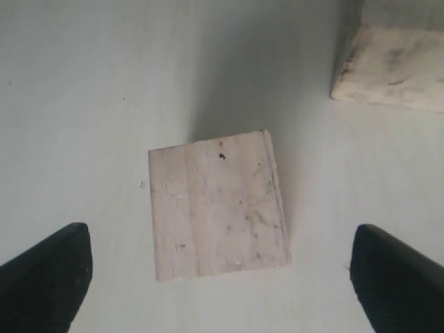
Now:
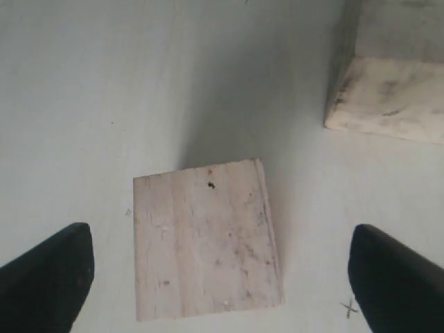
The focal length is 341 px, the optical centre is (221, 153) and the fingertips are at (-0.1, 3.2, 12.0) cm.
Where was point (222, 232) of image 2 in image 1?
[233, 199]
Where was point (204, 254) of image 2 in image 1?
[216, 220]
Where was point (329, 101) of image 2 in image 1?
[336, 72]
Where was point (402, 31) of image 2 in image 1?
[408, 0]
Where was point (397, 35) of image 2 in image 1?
[402, 4]
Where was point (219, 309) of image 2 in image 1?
[232, 268]
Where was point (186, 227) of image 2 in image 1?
[199, 196]
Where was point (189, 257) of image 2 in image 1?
[203, 222]
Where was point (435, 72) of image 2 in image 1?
[440, 40]
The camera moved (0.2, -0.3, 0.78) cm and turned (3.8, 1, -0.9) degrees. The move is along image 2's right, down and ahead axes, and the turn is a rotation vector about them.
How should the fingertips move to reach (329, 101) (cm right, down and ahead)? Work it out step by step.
Match in image 1: (336, 72)
Lens distortion: small
Corrected for the turn = (336, 72) rotated by (-3.8, -1, 0.9) degrees = (329, 98)
Parallax in y = 98 - 101 = -3 px, too small to triangulate
Depth by eye: about 20.5 cm
Right of the camera = (x - centre x) * depth / focal length = (329 - 221) * 20.5 / 341 = 6.5 cm
Down from the camera = (y - centre y) * depth / focal length = (101 - 153) * 20.5 / 341 = -3.1 cm
Offset = (right, down, depth) - fingertips = (6.5, -3.1, 20.5) - (-0.1, 3.2, 12.0) = (6.6, -6.3, 8.5) cm
Between the fingers? no
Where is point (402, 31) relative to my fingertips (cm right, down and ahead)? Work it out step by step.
Match in image 1: (408, 0)
Lens distortion: small
Corrected for the turn = (408, 0) rotated by (-3.8, -1, 0.9) degrees = (398, 30)
Parallax in x = 398 - 402 = -4 px, too small to triangulate
Depth by eye: about 13.6 cm
Right of the camera = (x - centre x) * depth / focal length = (402 - 221) * 13.6 / 341 = 7.2 cm
Down from the camera = (y - centre y) * depth / focal length = (31 - 153) * 13.6 / 341 = -4.9 cm
Offset = (right, down, depth) - fingertips = (7.2, -4.9, 13.6) - (-0.1, 3.2, 12.0) = (7.3, -8.1, 1.6) cm
Between the fingers? no
